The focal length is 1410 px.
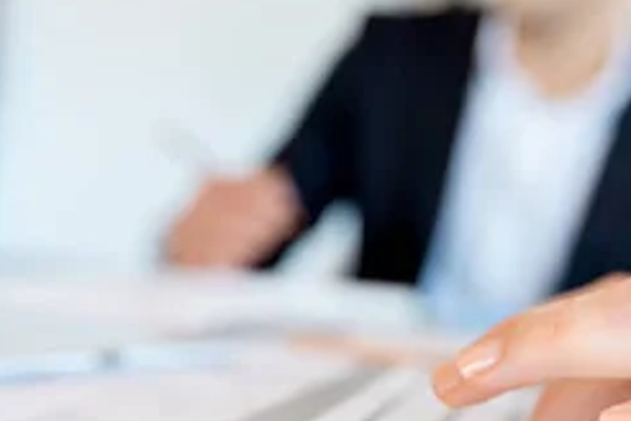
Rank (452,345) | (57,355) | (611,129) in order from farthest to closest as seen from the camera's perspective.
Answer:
(611,129)
(452,345)
(57,355)

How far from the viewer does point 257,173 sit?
5.69ft

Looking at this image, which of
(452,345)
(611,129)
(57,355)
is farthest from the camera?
(611,129)

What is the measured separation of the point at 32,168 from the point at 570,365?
15.5 feet

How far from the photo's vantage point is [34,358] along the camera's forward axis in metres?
0.74

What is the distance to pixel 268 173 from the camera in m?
1.75

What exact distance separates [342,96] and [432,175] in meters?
0.23

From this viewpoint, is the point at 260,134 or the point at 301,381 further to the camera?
the point at 260,134

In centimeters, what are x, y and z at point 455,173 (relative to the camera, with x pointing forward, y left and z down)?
(193, -19, -5)

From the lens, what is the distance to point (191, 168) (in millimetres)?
5135

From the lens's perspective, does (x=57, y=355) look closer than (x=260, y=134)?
Yes

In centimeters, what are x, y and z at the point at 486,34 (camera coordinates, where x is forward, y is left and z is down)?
(208, -25, -25)

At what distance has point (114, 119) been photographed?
16.7 feet

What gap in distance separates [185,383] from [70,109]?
441cm

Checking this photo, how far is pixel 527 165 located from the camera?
1.97 m

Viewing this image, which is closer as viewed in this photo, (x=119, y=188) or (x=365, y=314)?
(x=365, y=314)

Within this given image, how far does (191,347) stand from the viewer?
885mm

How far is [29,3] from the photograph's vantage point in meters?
5.05

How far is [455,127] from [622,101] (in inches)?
8.7

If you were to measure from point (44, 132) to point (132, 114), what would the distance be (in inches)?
12.6

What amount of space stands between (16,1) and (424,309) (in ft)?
12.1

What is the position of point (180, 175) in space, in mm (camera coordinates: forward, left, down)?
(5136, 490, -125)

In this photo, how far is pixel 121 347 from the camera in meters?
0.82
